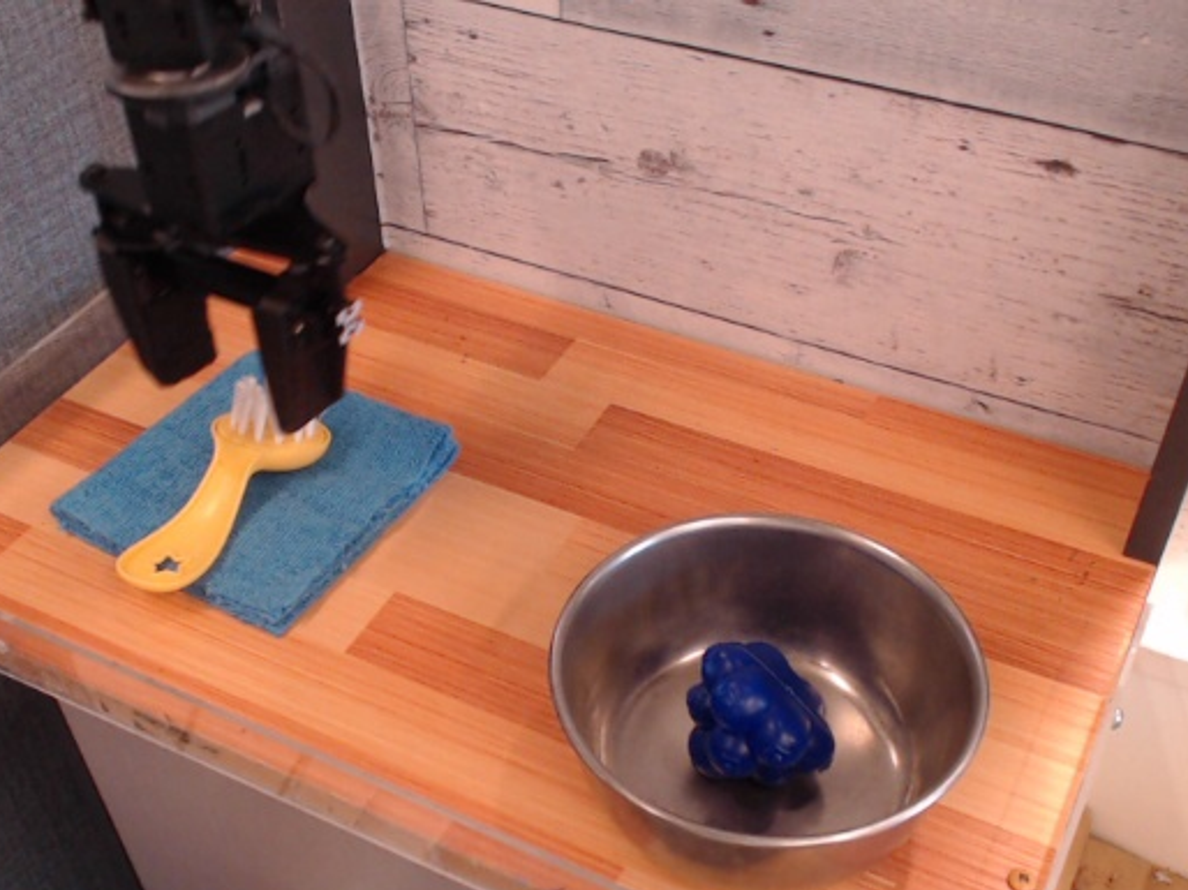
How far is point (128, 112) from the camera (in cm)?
39.8
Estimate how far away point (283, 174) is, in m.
0.423
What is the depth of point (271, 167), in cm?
41.8
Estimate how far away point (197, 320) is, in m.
0.472
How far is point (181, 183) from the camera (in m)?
0.403
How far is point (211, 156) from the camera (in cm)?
39.6
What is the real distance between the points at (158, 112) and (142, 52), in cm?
1.7
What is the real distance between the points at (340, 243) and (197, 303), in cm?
8.9
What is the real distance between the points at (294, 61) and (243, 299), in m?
0.071
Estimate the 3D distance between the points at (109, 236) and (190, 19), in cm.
9.1
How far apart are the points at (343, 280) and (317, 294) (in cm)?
1.1
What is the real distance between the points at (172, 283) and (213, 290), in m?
0.030
